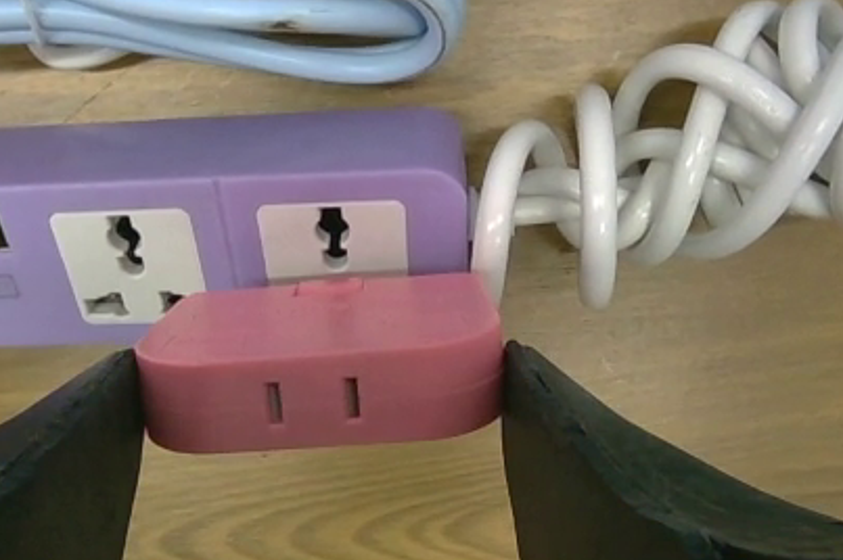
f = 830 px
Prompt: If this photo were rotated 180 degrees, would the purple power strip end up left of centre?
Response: No

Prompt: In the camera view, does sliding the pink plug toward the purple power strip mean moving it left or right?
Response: Left

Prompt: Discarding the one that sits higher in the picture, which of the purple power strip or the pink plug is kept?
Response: The pink plug

